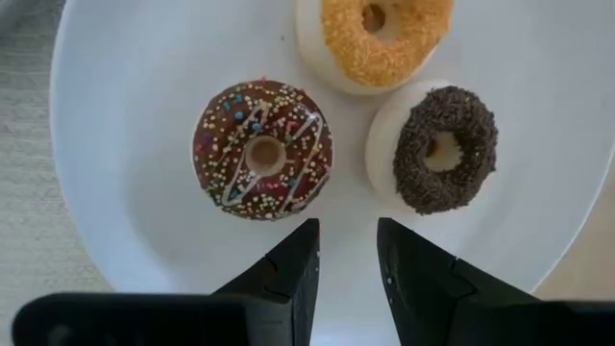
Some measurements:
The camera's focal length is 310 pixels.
Q: dist the chocolate sprinkled donut seen at (264, 148) to the dark chocolate-crumb donut seen at (442, 148)?
[a] 6.6 centimeters [b] 4.0 centimeters
A: [a]
Q: What's nearer the camera in this picture, the dark chocolate-crumb donut seen at (442, 148) or the orange donut seen at (384, 34)?
[a] the orange donut [b] the dark chocolate-crumb donut
A: [a]
Q: how wide would u say the chocolate sprinkled donut seen at (264, 148) is
[a] 2.4 centimeters [b] 3.8 centimeters
A: [b]
Q: How far away from the viewer does the chocolate sprinkled donut seen at (264, 148) sit?
[a] 95.8 centimeters [b] 43.8 centimeters [c] 9.2 centimeters [d] 20.0 centimeters
A: [c]
